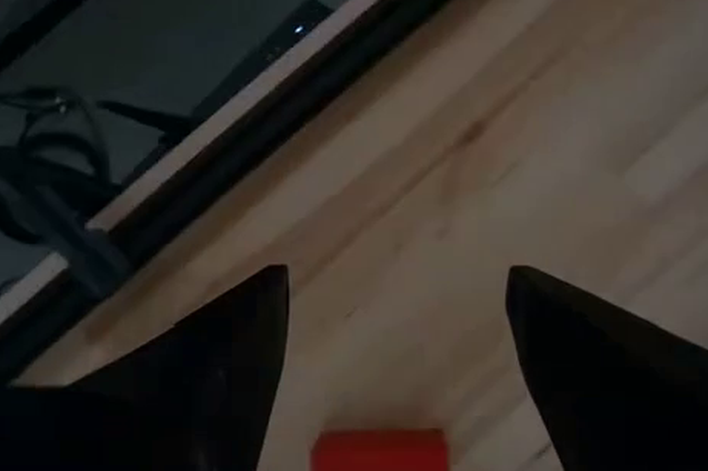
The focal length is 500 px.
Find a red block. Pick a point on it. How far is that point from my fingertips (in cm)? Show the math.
Where the fingertips would meet: pixel (404, 292), depth ≈ 11.0 cm
Red block: pixel (352, 453), depth ≈ 21.9 cm
Ahead = object depth − fingertip depth = 21.9 − 11.0 = 10.9 cm
Right of the fingertips ≈ -1.3 cm
Down from the fingertips ≈ 9.1 cm
Total distance = √(ahead² + right² + down²) = √(10.9² + (-1.3)² + 9.1²) = 14.3 cm
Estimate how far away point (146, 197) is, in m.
0.262
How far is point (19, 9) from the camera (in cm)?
128.2
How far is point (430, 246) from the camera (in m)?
0.259
